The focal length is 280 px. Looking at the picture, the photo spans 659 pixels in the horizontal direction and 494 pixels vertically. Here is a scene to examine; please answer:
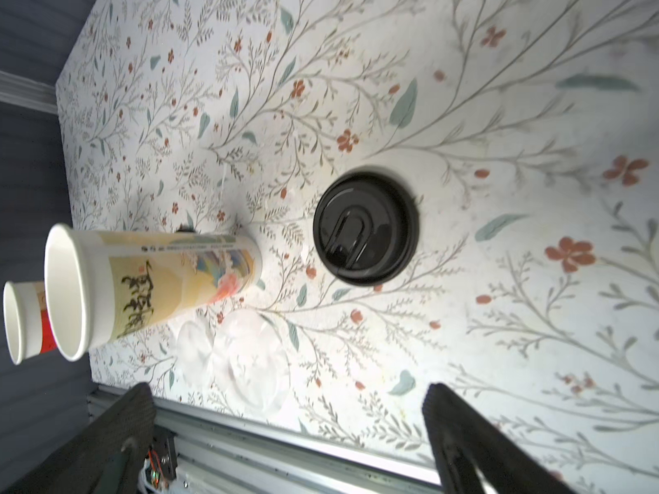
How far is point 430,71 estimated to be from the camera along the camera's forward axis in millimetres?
210

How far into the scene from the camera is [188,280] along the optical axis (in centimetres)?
21.5

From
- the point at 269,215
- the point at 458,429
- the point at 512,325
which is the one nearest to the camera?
the point at 458,429

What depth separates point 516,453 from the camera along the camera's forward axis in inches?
2.79

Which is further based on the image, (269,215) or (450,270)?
(269,215)

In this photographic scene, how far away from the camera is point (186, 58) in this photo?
34.7 centimetres

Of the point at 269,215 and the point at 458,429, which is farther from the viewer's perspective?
the point at 269,215

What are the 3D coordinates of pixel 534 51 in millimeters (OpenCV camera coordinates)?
(121, -110, 182)

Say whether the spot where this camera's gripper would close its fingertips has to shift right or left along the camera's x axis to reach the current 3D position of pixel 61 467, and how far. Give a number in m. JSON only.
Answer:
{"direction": "left", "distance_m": 0.047}

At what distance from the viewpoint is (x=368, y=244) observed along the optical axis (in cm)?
22.2

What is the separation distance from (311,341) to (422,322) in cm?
10.8

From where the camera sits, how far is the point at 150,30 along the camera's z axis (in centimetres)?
38.7

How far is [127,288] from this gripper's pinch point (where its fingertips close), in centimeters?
14.8

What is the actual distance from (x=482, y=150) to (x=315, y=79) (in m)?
0.154

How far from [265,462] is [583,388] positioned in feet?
1.005

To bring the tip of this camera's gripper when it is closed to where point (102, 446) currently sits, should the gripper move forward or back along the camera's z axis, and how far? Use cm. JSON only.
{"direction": "back", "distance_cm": 3.1}

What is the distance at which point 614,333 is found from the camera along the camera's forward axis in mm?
176

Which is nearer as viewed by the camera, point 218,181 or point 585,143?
point 585,143

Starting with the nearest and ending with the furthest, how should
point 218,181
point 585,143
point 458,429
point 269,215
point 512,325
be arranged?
point 458,429
point 585,143
point 512,325
point 269,215
point 218,181

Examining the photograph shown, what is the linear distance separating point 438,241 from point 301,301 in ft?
0.454

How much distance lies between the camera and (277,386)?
0.303m

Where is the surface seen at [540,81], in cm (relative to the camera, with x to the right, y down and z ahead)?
(12.4, -9.2, 18.2)

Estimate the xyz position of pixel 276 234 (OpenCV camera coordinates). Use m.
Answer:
(-0.059, -0.013, 0.291)

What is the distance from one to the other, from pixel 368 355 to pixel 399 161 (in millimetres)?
154

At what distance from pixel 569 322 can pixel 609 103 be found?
4.52 inches

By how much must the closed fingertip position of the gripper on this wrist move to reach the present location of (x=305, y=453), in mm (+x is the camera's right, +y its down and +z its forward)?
(-14, 152, 196)

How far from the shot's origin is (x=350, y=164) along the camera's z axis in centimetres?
24.6
